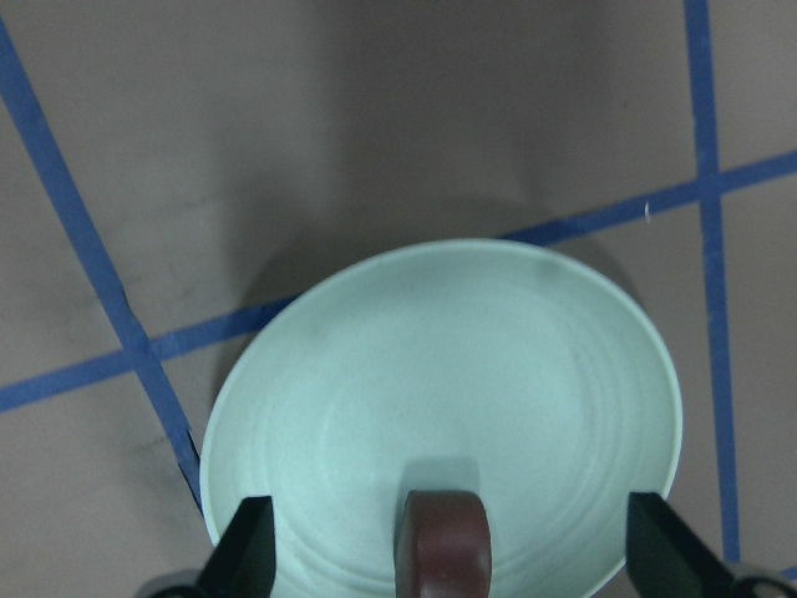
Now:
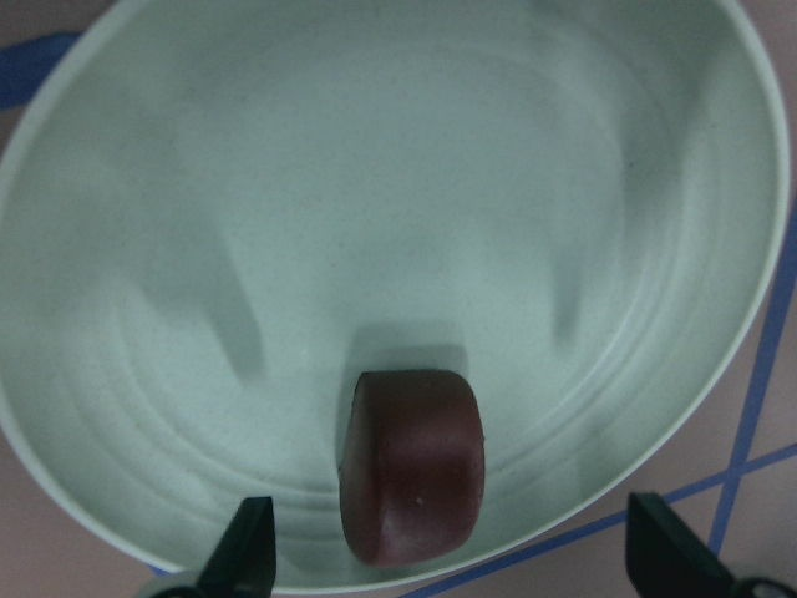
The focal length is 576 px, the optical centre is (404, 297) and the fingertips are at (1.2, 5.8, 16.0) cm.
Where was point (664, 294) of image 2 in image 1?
[618, 439]
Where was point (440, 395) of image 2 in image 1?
[460, 507]
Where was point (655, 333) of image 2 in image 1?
[618, 467]
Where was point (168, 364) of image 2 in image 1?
[289, 482]
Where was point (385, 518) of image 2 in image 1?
[422, 590]
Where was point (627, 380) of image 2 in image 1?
[604, 503]
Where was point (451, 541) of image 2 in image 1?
out of view
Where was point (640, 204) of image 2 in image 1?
[588, 378]
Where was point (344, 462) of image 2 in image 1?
[397, 554]
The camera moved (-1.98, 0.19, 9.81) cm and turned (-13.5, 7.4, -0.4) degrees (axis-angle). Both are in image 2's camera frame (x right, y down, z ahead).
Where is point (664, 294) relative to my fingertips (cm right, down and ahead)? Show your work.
In image 1: (618, 439)
Lens distortion: small
Corrected for the turn = (618, 439) rotated by (13.5, -7.4, 0.4) degrees = (531, 299)
Parallax in x = 531 - 664 = -133 px
Pixels from centre = 531 - 404 = 127 px
Depth = (focal length × move right - pixels from centre × move ahead) / parallax = (576 × (-1.98) - 127 × 9.81) / (-133) = (-1140.48 - 1245.87) / (-133) = -2386.35 / (-133) = 17.9 cm
Right of the camera = (x - centre x) × depth / focal length = (664 - 404) × 17.9 / 576 = 8.1 cm
Down from the camera = (y - centre y) × depth / focal length = (294 - 297) × 17.9 / 576 = -0.1 cm
Offset = (right, down, depth) - fingertips = (8.1, -0.1, 17.9) - (1.2, 5.8, 16.0) = (6.9, -5.9, 1.9) cm
Would the fingertips close on that exact spot? no
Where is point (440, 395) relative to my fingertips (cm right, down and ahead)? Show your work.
In image 1: (460, 507)
Lens distortion: small
Corrected for the turn = (460, 507) rotated by (13.5, -7.4, 0.4) degrees = (383, 362)
Parallax in x = 383 - 440 = -57 px
Pixels from centre = 383 - 404 = -21 px
Depth = (focal length × move right - pixels from centre × move ahead) / parallax = (576 × (-1.98) - (-21) × 9.81) / (-57) = (-1140.48 - (-206.01)) / (-57) = -934.47 / (-57) = 16.4 cm
Right of the camera = (x - centre x) × depth / focal length = (440 - 404) × 16.4 / 576 = 1.0 cm
Down from the camera = (y - centre y) × depth / focal length = (395 - 297) × 16.4 / 576 = 2.8 cm
Offset = (right, down, depth) - fingertips = (1.0, 2.8, 16.4) - (1.2, 5.8, 16.0) = (-0.2, -3.0, 0.4) cm
Would the fingertips close on that exact spot? no
